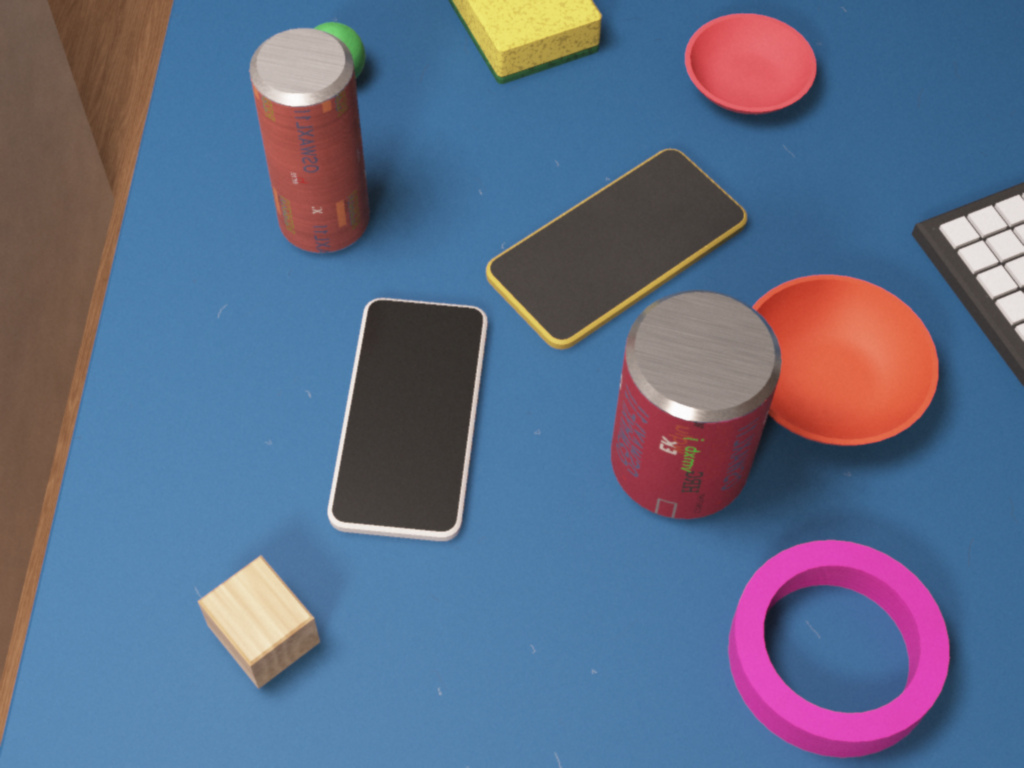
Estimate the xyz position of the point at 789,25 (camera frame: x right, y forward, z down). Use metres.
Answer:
(0.178, 0.978, -0.230)

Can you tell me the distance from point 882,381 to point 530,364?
193 millimetres

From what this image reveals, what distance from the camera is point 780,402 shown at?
826 mm

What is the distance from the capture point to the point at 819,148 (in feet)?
3.04

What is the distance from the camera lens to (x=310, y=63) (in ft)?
2.55

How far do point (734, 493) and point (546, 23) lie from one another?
326 mm

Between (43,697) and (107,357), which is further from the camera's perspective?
(107,357)

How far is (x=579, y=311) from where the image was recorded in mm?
852

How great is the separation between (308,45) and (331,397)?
187 millimetres

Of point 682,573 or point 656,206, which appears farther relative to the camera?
point 656,206

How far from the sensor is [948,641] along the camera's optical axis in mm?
737

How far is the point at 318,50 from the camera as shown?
0.78m

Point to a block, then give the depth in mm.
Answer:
(259, 621), 727 mm

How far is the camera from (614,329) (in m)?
0.86

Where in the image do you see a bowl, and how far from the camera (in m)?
[750, 63], 0.955 m

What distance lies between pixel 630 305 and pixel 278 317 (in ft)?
0.65

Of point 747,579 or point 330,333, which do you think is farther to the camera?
point 330,333

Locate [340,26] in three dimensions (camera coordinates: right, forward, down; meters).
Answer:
(-0.104, 0.921, -0.216)

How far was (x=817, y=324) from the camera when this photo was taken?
850mm
